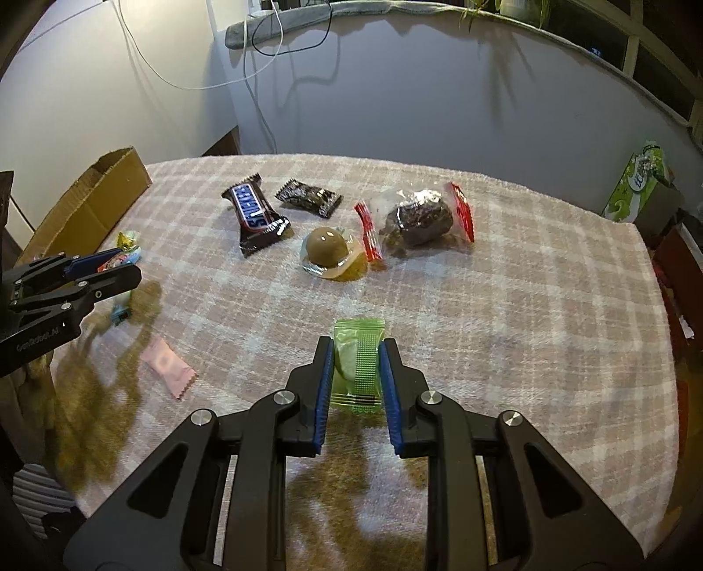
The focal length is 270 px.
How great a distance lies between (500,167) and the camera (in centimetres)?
58.3

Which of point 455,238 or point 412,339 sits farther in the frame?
point 455,238

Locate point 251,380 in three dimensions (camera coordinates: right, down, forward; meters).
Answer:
(-0.058, 0.058, 0.138)

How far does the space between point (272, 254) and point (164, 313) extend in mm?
97

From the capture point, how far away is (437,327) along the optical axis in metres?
0.150

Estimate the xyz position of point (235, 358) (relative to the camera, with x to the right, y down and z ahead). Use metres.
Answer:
(-0.070, 0.049, 0.147)

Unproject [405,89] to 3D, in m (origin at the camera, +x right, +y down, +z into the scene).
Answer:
(0.120, -0.431, 0.506)

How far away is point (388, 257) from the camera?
178 millimetres

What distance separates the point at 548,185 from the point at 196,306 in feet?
2.618

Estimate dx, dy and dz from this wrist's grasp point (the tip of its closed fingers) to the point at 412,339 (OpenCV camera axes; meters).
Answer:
(0.032, -0.002, 0.018)

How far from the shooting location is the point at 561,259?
0.170 metres

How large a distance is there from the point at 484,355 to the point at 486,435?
0.081m

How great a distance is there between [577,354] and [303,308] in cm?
18.3

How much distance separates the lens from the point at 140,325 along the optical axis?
0.161 m

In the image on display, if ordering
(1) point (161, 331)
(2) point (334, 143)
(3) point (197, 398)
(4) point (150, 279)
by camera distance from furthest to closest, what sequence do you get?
(2) point (334, 143) → (4) point (150, 279) → (1) point (161, 331) → (3) point (197, 398)

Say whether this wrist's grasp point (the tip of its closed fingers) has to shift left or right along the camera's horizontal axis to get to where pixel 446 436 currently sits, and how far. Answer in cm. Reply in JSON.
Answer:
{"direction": "right", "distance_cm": 2.4}

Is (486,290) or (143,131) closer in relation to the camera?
(486,290)

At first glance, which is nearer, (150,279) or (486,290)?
(486,290)

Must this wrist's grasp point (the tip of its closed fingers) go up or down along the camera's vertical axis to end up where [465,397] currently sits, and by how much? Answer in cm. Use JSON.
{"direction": "down", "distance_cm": 2.7}

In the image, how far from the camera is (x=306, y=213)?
212mm

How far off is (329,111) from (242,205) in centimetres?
55.0

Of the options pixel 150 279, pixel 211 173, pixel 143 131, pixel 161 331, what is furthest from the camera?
pixel 143 131

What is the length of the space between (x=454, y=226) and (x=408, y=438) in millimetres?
145

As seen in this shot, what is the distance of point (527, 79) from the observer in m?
0.377

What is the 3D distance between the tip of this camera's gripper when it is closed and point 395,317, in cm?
3.8

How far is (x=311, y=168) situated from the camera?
0.829 feet

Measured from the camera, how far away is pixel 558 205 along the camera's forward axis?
206mm
